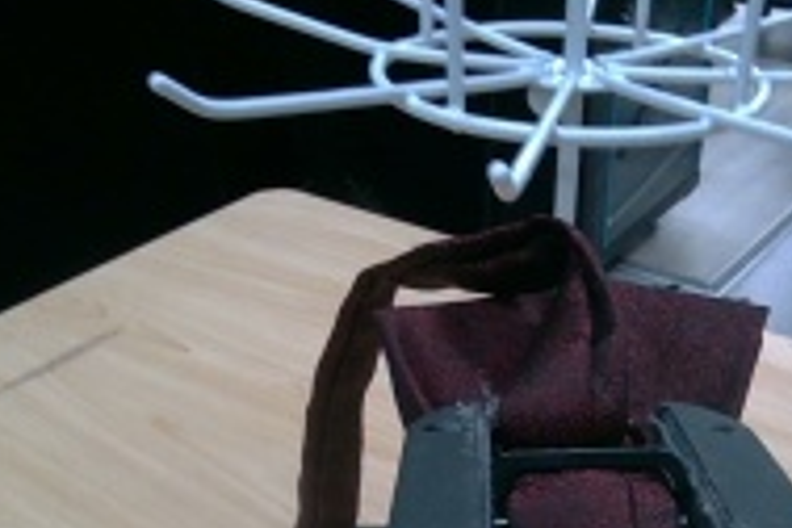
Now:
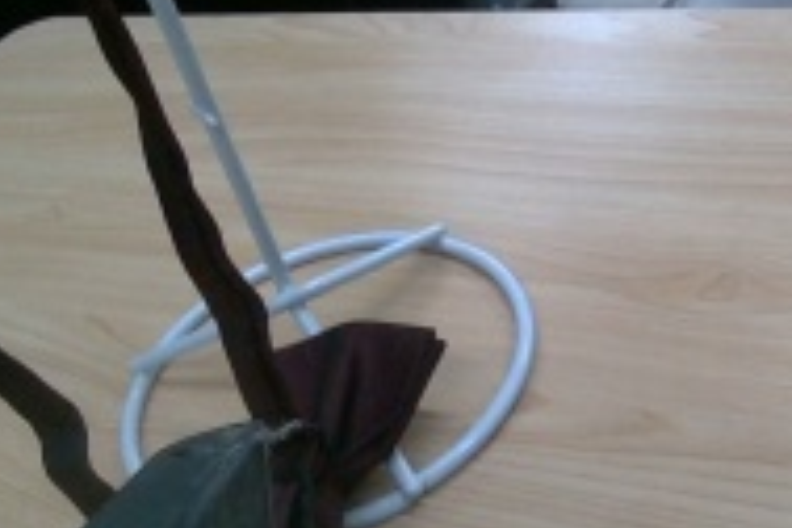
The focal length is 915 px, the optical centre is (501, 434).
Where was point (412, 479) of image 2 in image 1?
out of view
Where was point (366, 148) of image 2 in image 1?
hidden
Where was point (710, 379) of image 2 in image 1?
out of view
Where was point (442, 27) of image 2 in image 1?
hidden
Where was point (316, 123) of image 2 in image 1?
hidden
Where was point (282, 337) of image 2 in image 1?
out of view
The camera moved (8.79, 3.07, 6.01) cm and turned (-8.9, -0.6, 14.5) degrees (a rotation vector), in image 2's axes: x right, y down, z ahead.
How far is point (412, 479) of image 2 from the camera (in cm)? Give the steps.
In image 1: out of view, so can't triangulate
Depth ≈ 24.8 cm
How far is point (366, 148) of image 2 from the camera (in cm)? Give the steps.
In image 1: hidden, so can't triangulate
Depth ≈ 38.5 cm
